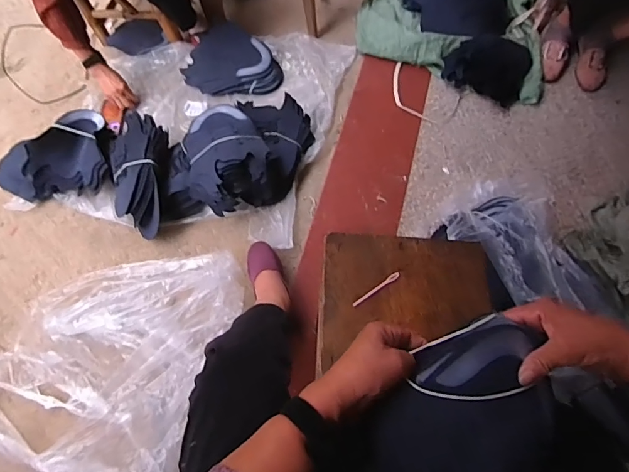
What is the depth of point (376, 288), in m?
0.569
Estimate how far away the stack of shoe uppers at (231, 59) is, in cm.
132.7
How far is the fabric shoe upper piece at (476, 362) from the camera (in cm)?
40.9
